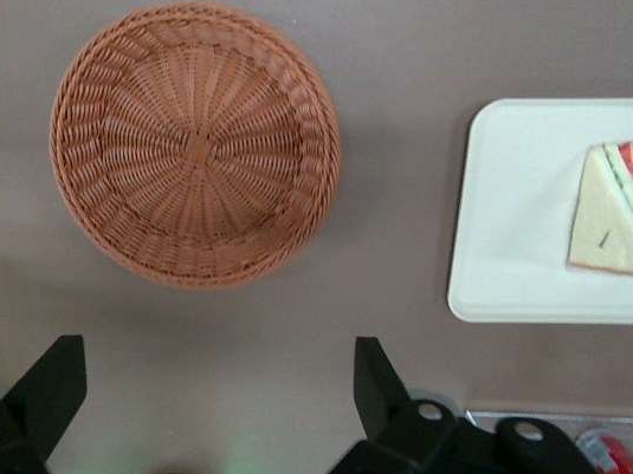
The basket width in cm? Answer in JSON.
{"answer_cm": 28.7}

